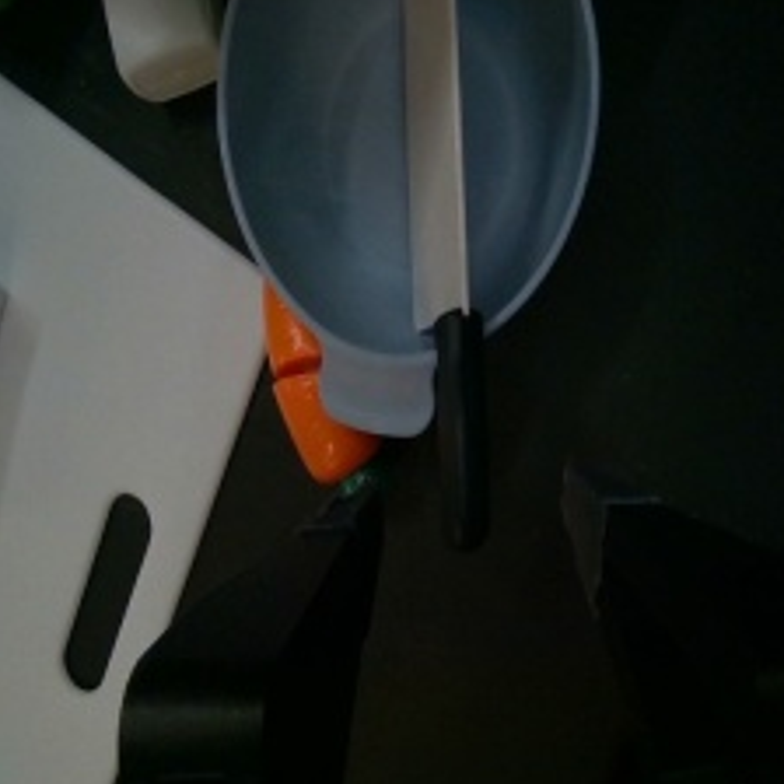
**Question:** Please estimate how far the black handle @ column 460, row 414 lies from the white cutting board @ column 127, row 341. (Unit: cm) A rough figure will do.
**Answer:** 17

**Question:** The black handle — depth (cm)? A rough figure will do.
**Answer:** 16

